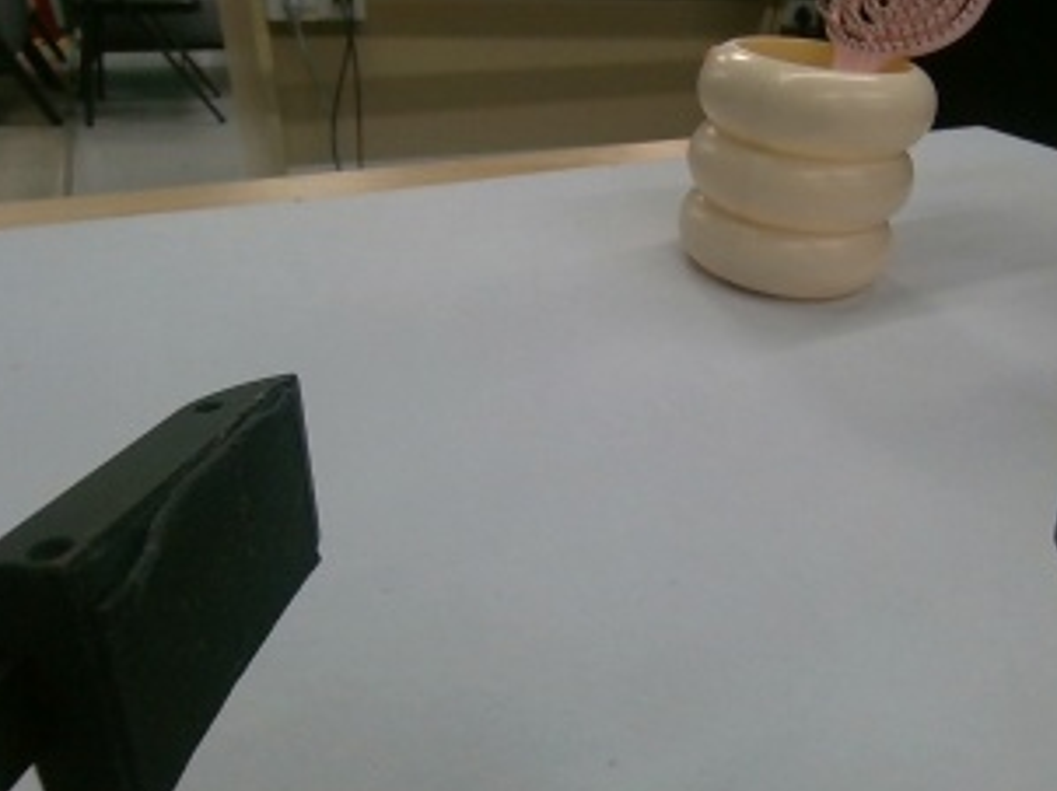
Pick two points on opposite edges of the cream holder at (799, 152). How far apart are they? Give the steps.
Real span ≈ 9.7 cm
Edge pixels: (692, 145), (907, 193)
Span in pixels = sqrt((907 - 692)^2 + (193 - 145)^2) = 220 px
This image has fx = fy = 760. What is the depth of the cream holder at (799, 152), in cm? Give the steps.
Depth = focal length * real span / span in pixels = 760 * 9.7 / 220 = 33.5 cm
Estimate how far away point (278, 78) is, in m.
1.426
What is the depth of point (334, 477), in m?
0.227
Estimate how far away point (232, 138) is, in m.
2.650
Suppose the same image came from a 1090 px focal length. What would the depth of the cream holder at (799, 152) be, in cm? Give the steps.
Depth = focal length * real span / span in pixels = 1090 * 9.7 / 220 = 48.1 cm
